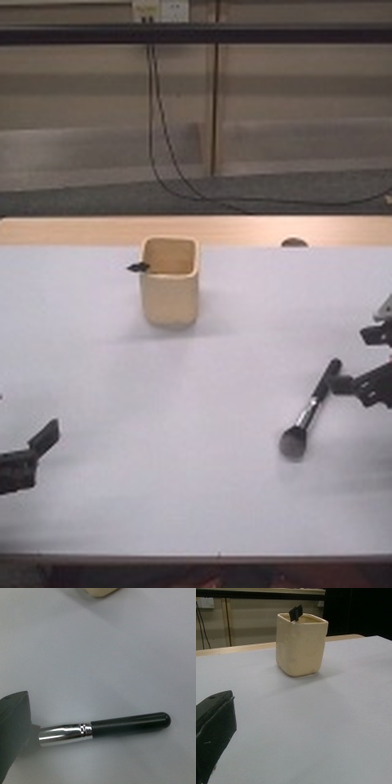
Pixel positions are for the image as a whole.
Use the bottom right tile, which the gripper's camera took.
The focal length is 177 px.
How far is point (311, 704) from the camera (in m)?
0.290
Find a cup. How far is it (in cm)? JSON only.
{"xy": [300, 644], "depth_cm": 31.9}
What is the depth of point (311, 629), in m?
0.314
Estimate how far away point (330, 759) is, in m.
0.204
